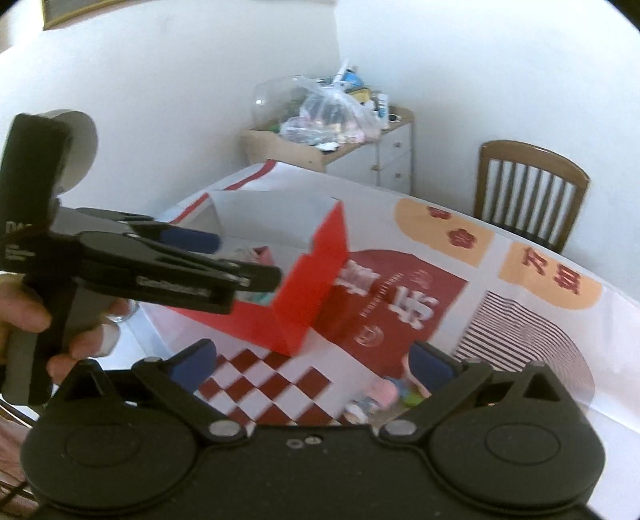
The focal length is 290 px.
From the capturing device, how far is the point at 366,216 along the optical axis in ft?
1.918

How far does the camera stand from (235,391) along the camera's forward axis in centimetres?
33.8

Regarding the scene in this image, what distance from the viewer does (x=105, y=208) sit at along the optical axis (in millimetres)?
674

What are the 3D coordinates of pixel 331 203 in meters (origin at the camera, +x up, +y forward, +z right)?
(0.101, 0.434, 0.025)

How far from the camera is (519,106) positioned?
0.738 meters

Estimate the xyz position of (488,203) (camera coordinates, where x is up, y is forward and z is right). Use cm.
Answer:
(27.0, 101.0, 68.6)

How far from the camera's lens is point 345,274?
46.1 centimetres

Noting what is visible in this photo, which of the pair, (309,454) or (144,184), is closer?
(309,454)

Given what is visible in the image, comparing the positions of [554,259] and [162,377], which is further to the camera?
[554,259]

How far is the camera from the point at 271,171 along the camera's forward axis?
2.672ft

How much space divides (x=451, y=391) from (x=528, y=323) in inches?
15.29

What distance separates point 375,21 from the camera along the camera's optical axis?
2.848 ft

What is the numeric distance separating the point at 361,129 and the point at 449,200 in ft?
1.872

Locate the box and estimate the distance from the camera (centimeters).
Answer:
(315, 280), 38.7 centimeters

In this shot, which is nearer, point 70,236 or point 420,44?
point 70,236

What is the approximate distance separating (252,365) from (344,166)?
670mm

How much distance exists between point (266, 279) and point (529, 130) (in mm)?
1107

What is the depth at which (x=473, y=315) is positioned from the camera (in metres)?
0.370
